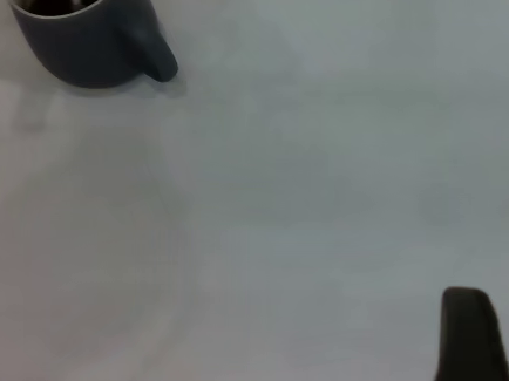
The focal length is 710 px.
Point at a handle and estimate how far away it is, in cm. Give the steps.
Position in the image: (151, 53)
Edges: (134, 58), (165, 43)
Apparent size = sqrt((165 - 134)**2 + (58 - 43)**2) = 34 px
Real size ~ 2.6 cm
Distance from the camera = focal length * real size / apparent size = 710 * 2.6 / 34 = 54.3 cm
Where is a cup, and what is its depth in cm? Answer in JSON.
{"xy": [107, 42], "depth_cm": 51.0}
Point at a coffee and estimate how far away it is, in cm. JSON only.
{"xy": [52, 1], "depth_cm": 53.0}
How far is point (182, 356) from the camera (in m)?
0.456
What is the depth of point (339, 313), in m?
0.468
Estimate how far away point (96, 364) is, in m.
0.454
